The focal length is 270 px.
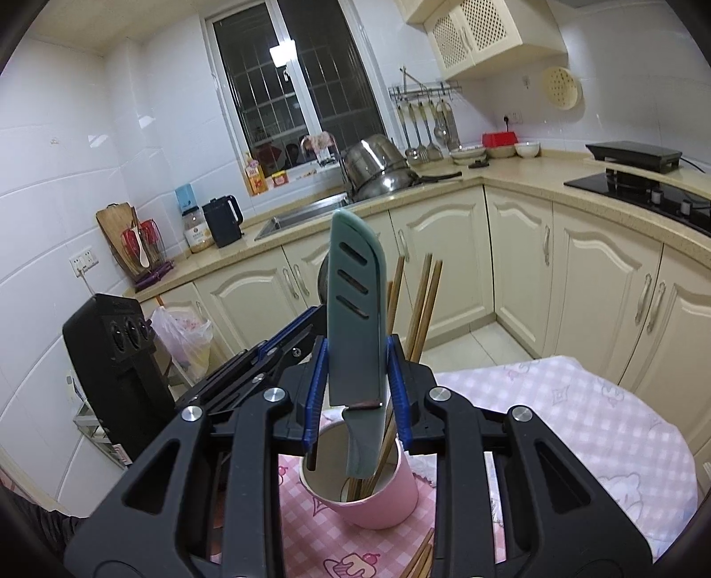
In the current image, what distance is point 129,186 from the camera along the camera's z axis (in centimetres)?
106.6

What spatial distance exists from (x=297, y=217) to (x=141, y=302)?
880 mm

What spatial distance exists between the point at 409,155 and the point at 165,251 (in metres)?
1.472

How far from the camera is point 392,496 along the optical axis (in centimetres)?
14.5

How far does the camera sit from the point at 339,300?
0.106 meters

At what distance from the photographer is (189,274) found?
0.979 meters

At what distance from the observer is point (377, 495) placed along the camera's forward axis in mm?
133

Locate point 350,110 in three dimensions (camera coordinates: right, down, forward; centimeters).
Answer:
(-4.3, -95.6, 141.5)

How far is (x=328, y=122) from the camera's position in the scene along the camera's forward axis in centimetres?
142.4

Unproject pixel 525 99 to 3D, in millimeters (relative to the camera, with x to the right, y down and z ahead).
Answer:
(915, -953, 1066)

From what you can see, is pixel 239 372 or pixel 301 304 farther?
pixel 301 304

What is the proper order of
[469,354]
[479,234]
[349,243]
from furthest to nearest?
1. [469,354]
2. [479,234]
3. [349,243]

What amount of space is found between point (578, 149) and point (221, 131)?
1.852 metres

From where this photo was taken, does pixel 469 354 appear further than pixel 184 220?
No

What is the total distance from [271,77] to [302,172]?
64.6 centimetres

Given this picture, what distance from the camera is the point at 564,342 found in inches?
29.43

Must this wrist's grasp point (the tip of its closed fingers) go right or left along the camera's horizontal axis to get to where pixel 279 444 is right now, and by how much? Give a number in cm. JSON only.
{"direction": "left", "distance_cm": 2.3}

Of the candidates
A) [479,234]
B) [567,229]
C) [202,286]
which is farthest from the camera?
[479,234]

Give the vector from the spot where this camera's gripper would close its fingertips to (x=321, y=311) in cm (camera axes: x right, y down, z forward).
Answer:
(-2.3, -1.4, 3.3)

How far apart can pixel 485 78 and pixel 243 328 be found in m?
1.926

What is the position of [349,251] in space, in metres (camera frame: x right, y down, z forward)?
(-0.003, -0.008, 0.104)

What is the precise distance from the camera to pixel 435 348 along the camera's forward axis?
4.274 feet

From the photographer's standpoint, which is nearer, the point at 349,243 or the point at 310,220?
the point at 349,243

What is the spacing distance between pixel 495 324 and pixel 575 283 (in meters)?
0.707

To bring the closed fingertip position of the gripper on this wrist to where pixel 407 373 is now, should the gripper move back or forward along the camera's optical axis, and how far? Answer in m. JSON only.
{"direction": "back", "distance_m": 0.039}

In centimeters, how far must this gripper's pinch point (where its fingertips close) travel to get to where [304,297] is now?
98.4

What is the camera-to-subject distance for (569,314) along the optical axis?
70.1cm
